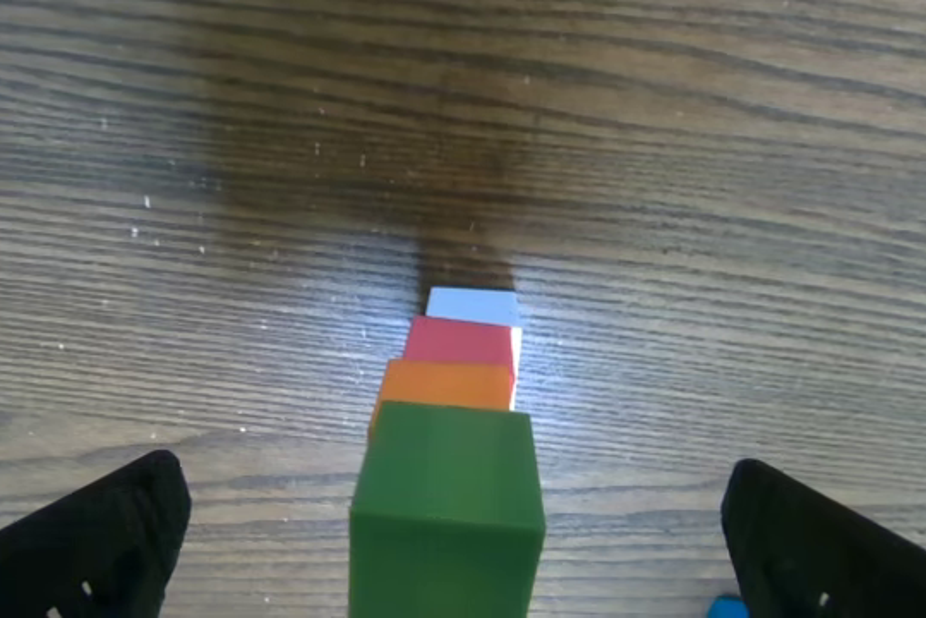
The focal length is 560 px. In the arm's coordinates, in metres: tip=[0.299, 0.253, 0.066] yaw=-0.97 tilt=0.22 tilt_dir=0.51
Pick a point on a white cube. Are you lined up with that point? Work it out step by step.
White cube: pixel (472, 306)
Where the gripper would land: (457, 481)
Error right in the image ≈ 0.001 m
Error up in the image ≈ 0.005 m
Image right, in the arm's axes = (cos(yaw), sin(yaw)) = (cos(-0.97), sin(-0.97)) = (0.565, -0.825)
Image up, in the arm's axes = (-sin(yaw), cos(yaw)) = (0.825, 0.565)
Move = error right × image right + error up × image up = 0.001 × (0.565, -0.825) + 0.005 × (0.825, 0.565) = (0.005, 0.002) m
New position = tip + move = (0.299, 0.253) + (0.005, 0.002) = (0.304, 0.255) m
Length of the move = √(0.005² + 0.002²) = 0.005 m
Lined up (within 0.02 m)? 0.005 < 0.02, so yes
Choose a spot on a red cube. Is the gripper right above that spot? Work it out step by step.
Red cube: pixel (463, 340)
Where the gripper would land: (457, 481)
Error right in the image ≈ -0.001 m
Error up in the image ≈ 0.008 m
Image right, in the arm's axes = (cos(yaw), sin(yaw)) = (cos(-0.97), sin(-0.97)) = (0.565, -0.825)
Image up, in the arm's axes = (-sin(yaw), cos(yaw)) = (0.825, 0.565)
Move = error right × image right + error up × image up = -0.001 × (0.565, -0.825) + 0.008 × (0.825, 0.565) = (0.006, 0.005) m
New position = tip + move = (0.299, 0.253) + (0.006, 0.005) = (0.305, 0.258) m
Length of the move = √(0.006² + 0.005²) = 0.008 m
Lined up (within 0.02 m)? 0.008 < 0.02, so yes
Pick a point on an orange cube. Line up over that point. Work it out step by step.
Orange cube: pixel (448, 385)
Where the gripper would land: (457, 481)
Error right in the image ≈ -0.003 m
Error up in the image ≈ 0.008 m
Image right, in the arm's axes = (cos(yaw), sin(yaw)) = (cos(-0.97), sin(-0.97)) = (0.565, -0.825)
Image up, in the arm's axes = (-sin(yaw), cos(yaw)) = (0.825, 0.565)
Move = error right × image right + error up × image up = -0.003 × (0.565, -0.825) + 0.008 × (0.825, 0.565) = (0.005, 0.007) m
New position = tip + move = (0.299, 0.253) + (0.005, 0.007) = (0.304, 0.260) m
Length of the move = √(0.005² + 0.007²) = 0.009 m
Lined up before moving (within 0.02 m)? 0.009 < 0.02, so yes
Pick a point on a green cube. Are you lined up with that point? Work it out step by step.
Green cube: pixel (448, 507)
Where the gripper would land: (457, 481)
Error right in the image ≈ 0.000 m
Error up in the image ≈ 0.010 m, ignoring height (the point only appears below the landing spot because of the viewpoint)
Image right, in the arm's axes = (cos(yaw), sin(yaw)) = (cos(-0.97), sin(-0.97)) = (0.565, -0.825)
Image up, in the arm's axes = (-sin(yaw), cos(yaw)) = (0.825, 0.565)
Move = error right × image right + error up × image up = 0.000 × (0.565, -0.825) + 0.010 × (0.825, 0.565) = (0.008, 0.006) m
New position = tip + move = (0.299, 0.253) + (0.008, 0.006) = (0.307, 0.259) m
Length of the move = √(0.008² + 0.006²) = 0.010 m
Lined up (within 0.02 m)? 0.010 < 0.02, so yes
